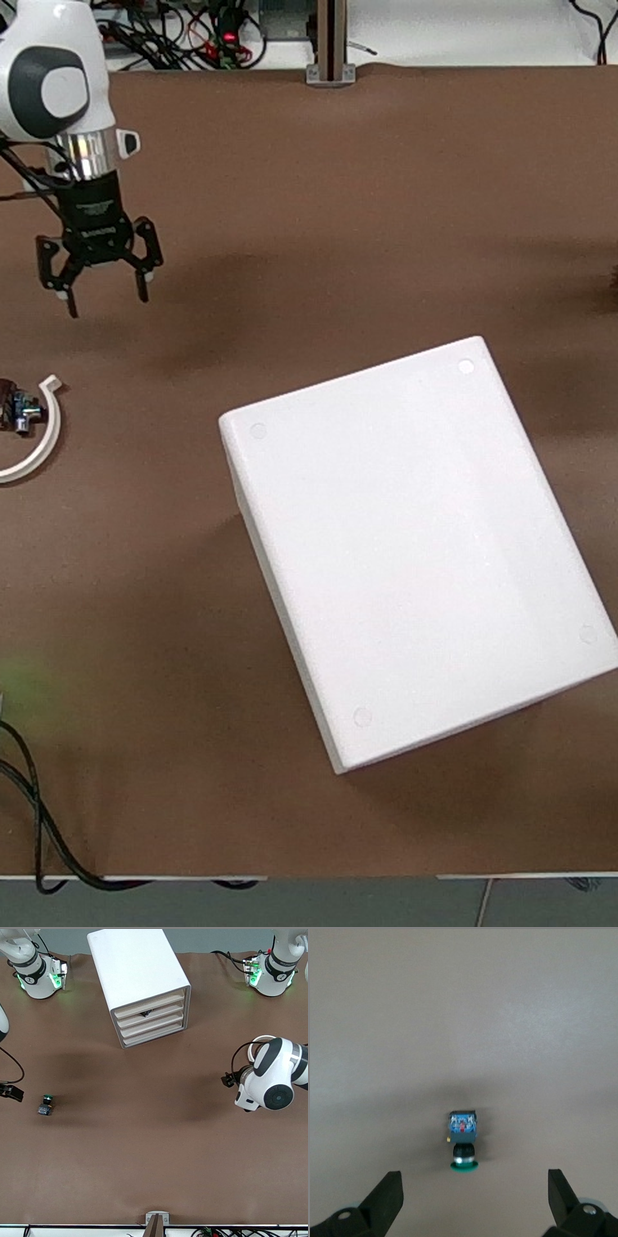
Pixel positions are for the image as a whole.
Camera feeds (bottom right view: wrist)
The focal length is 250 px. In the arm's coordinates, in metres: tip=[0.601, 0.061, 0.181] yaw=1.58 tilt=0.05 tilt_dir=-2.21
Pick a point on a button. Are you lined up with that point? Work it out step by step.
Button: pixel (463, 1140)
Where the gripper would land: (487, 1116)
Error right in the image ~ -0.030 m
Error up in the image ~ -0.023 m
Image right, in the arm's axes = (cos(yaw), sin(yaw)) = (cos(1.58), sin(1.58)) = (-0.009, 1.000)
Image up, in the arm's axes = (-sin(yaw), cos(yaw)) = (-1.000, -0.009)
Move = error right * image right + error up * image up = -0.030 * (-0.009, 1.000) + (-0.023) * (-1.000, -0.009) = (0.023, -0.030) m
Goal = tip + move = (0.601, 0.061) + (0.023, -0.030) = (0.624, 0.031) m
Distance to move = sqrt(0.023**2 + (-0.030)**2) = 0.038 m
Lined up (within 0.02 m)? 0.038 >= 0.02, so no
